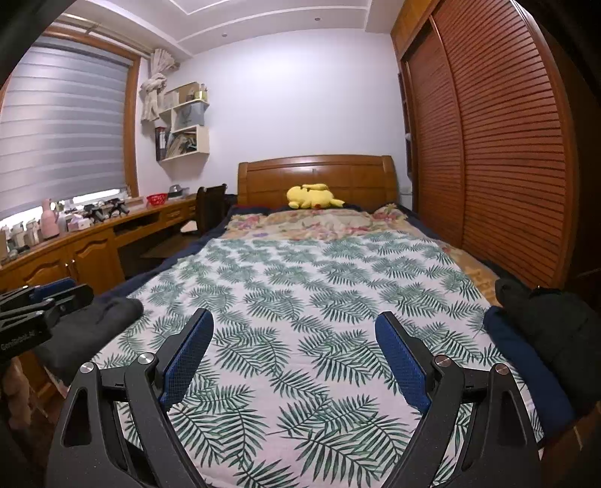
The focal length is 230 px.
Query: Which is closer to the camera if you compare the leaf-print sheet near x=300, y=300 and the spot at pixel x=165, y=244?
Result: the leaf-print sheet near x=300, y=300
Query: please estimate depth for the spot at pixel x=194, y=389
Result: 0.34 meters
Query: depth of the spot at pixel x=343, y=407
Result: 0.30 meters
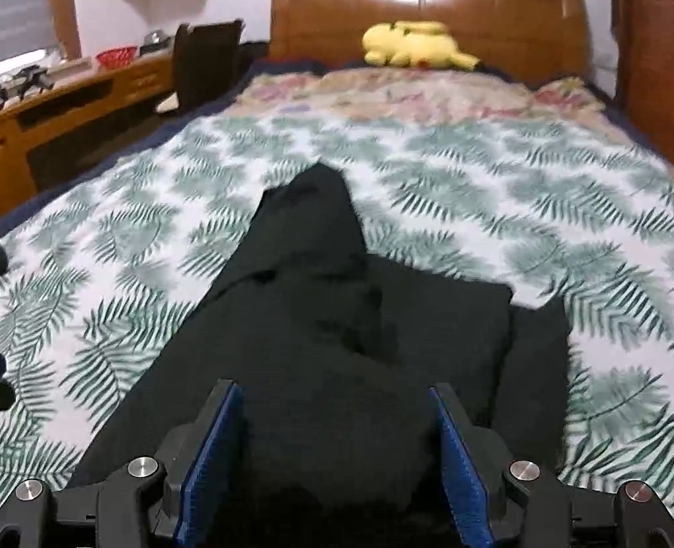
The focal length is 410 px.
Query: Which is closer to the camera if you compare the headboard near x=430, y=12 and the spot at pixel x=60, y=127?
Result: the spot at pixel x=60, y=127
Query: please estimate depth for the spot at pixel x=87, y=40
Result: 1.55 meters
Query: depth of the spot at pixel x=88, y=30
Result: 1.54 meters
